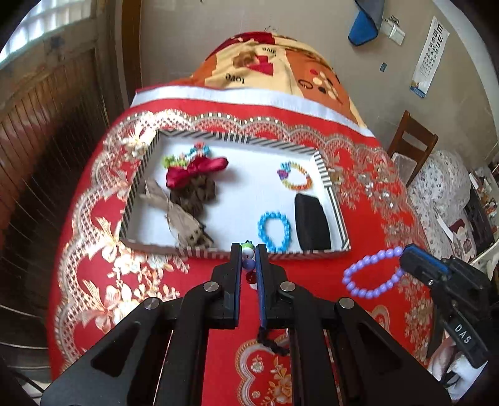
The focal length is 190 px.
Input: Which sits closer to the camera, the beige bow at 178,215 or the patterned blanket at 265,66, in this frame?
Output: the beige bow
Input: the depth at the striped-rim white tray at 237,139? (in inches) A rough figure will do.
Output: roughly 14 inches
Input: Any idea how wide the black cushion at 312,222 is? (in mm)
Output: roughly 51 millimeters
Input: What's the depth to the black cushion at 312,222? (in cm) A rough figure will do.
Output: roughly 28 centimeters
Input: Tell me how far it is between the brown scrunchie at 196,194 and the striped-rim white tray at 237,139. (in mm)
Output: roughly 146 millimeters
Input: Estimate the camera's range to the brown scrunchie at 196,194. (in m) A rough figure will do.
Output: roughly 0.28 meters
